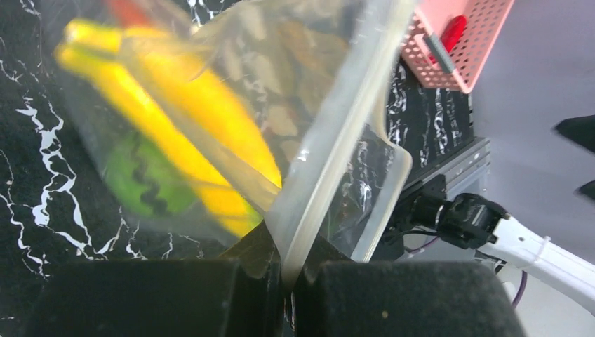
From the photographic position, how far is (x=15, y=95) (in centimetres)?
25.4

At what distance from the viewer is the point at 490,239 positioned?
0.471 metres

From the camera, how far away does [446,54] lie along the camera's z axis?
438 millimetres

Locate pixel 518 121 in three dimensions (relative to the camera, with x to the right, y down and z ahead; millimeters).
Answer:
(491, -109, 651)

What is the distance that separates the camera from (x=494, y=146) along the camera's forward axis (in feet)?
2.362

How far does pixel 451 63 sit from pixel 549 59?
27.4 centimetres

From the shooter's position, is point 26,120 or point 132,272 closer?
point 132,272

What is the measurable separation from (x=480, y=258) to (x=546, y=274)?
0.414m

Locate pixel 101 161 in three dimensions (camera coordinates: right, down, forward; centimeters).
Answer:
(-18.8, -1.0, 29.7)

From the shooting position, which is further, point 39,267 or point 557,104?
point 557,104

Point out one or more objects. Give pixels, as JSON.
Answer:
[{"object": "banana", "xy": [182, 105]}, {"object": "zipper", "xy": [345, 144]}]

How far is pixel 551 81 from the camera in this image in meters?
0.575

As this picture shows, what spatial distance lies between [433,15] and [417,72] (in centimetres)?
11.4

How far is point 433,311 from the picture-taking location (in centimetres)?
3.0

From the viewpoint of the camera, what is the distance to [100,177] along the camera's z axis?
0.300 m

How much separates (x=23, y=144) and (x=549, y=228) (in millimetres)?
950

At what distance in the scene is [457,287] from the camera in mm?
32

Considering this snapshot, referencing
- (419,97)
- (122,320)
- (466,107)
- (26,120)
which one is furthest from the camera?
(466,107)
